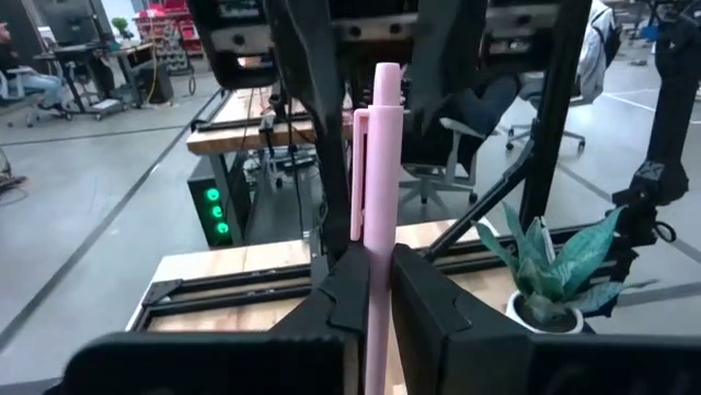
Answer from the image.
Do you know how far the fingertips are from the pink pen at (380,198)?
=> 0.022 m.
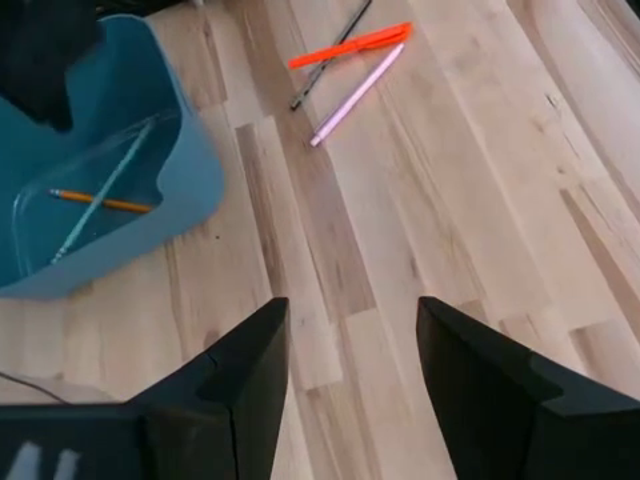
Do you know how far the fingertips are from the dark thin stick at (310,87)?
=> 0.400 m.
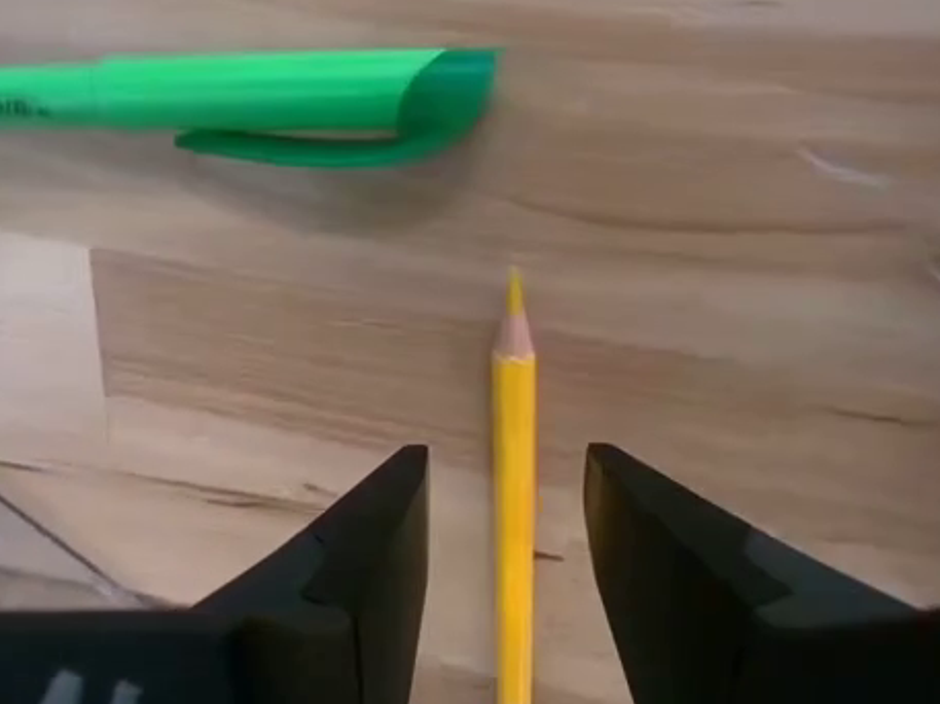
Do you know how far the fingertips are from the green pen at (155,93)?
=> 0.084 m.
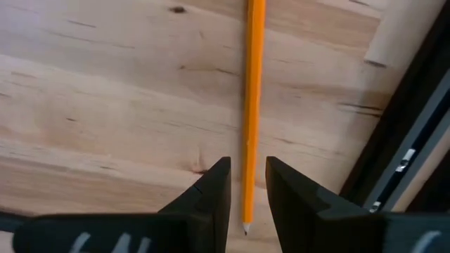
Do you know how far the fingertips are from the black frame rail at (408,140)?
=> 0.089 m.
